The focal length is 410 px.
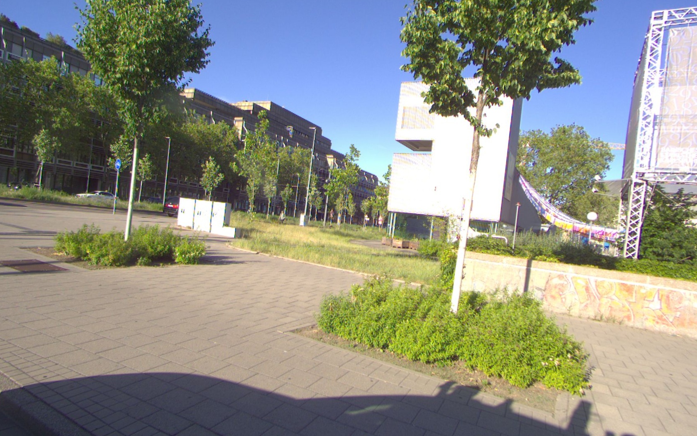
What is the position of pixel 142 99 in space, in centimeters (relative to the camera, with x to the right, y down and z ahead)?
(-442, -243, 884)

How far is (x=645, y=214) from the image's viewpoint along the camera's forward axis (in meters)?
14.5

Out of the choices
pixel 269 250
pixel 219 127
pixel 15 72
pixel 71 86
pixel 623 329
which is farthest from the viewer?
pixel 219 127

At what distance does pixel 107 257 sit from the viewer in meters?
7.52

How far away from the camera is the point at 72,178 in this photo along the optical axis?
67295 mm

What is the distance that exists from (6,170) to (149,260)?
6869 cm

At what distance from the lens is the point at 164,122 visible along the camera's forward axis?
29.9 feet

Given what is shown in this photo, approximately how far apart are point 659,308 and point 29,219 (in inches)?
771

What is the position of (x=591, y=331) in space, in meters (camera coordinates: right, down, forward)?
(3.93, 1.77, 6.58)

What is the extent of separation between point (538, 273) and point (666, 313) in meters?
2.14

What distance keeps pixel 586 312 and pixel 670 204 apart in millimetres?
9792

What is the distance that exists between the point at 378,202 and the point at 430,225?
22.4 m

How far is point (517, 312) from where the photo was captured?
5003mm

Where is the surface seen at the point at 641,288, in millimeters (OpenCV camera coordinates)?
(5281, 1225, 7343)

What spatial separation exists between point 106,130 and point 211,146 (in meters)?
19.0

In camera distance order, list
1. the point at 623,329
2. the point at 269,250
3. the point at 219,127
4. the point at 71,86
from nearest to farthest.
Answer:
the point at 623,329 → the point at 269,250 → the point at 71,86 → the point at 219,127

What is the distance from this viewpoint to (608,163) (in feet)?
233

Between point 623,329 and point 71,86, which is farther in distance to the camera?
point 71,86

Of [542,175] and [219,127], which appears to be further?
[219,127]

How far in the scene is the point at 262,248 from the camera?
12.5 metres

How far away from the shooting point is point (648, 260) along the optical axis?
11853 millimetres

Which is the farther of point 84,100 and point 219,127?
point 219,127

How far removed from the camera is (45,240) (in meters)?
10.0
